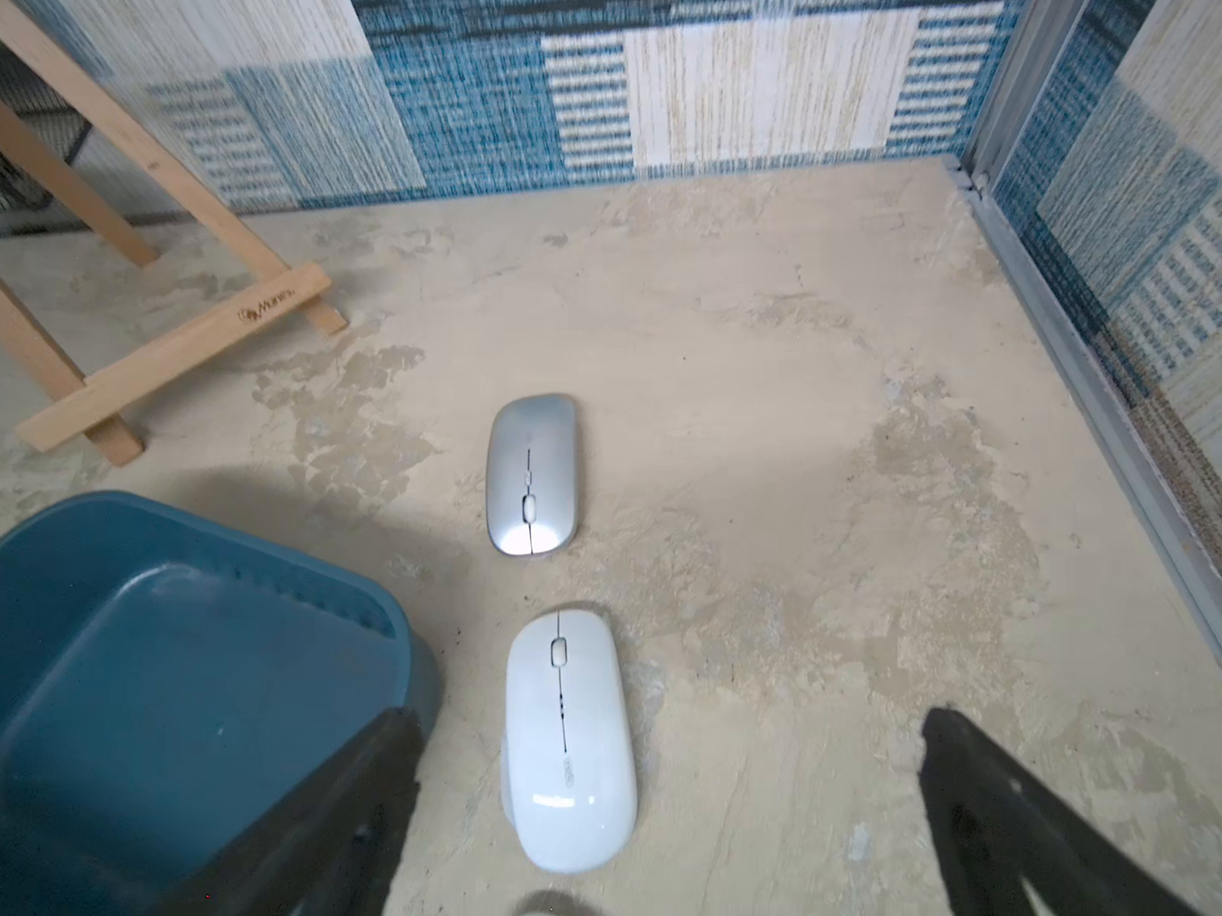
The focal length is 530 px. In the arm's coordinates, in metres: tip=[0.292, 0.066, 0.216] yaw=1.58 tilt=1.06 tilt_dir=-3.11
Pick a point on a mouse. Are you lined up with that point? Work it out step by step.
Mouse: pixel (566, 735)
Going straight down, the gripper lands at: (683, 796)
Error right in the image ≈ -0.055 m
Error up in the image ≈ 0.021 m
Image right, in the arm's axes = (cos(yaw), sin(yaw)) = (cos(1.58), sin(1.58)) = (-0.009, 1.000)
Image up, in the arm's axes = (-sin(yaw), cos(yaw)) = (-1.000, -0.009)
Move = error right · image right + error up · image up = -0.055 · (-0.009, 1.000) + 0.021 · (-1.000, -0.009) = (-0.021, -0.055) m
New position = tip + move = (0.292, 0.066) + (-0.021, -0.055) = (0.271, 0.011) m
Distance to move = √((-0.021)² + (-0.055)²) = 0.059 m
Lined up (within 0.02 m)? 0.059 ≥ 0.02, so no
